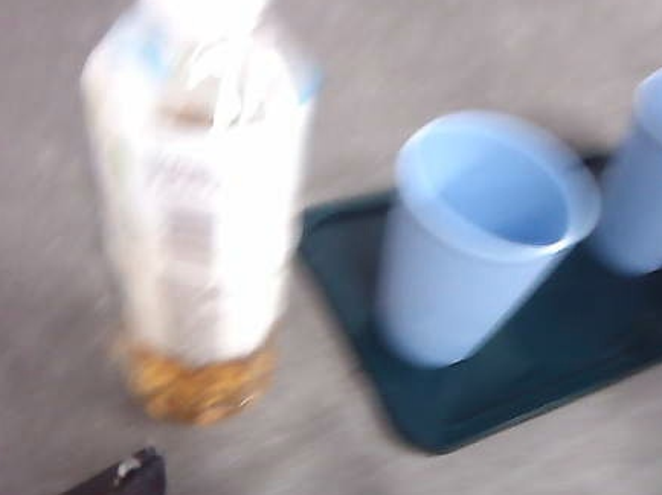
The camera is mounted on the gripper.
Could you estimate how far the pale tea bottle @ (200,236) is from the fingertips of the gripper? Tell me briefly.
About 0.120 meters straight-line.
